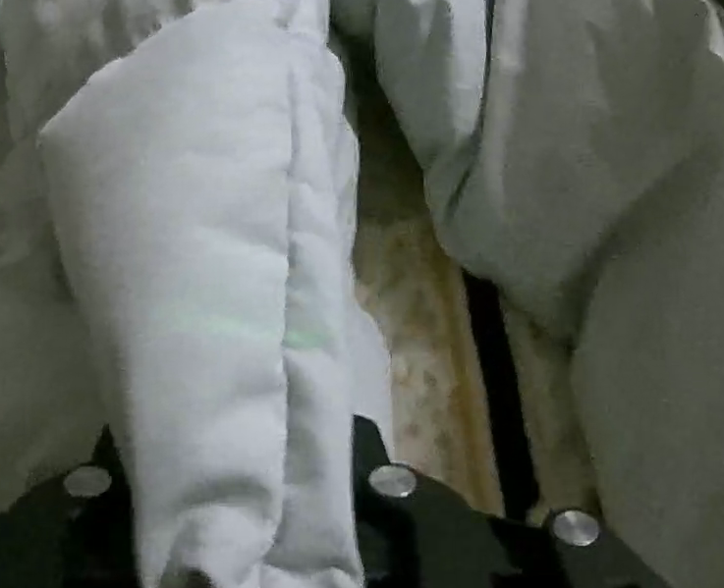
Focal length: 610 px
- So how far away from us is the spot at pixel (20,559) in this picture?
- Somewhere near 6 centimetres.
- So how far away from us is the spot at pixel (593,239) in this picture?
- Somewhere near 22 centimetres.
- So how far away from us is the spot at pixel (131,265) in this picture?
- Somewhere near 9 centimetres.
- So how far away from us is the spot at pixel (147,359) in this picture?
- Somewhere near 9 centimetres.
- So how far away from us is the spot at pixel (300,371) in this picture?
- Somewhere near 9 centimetres.
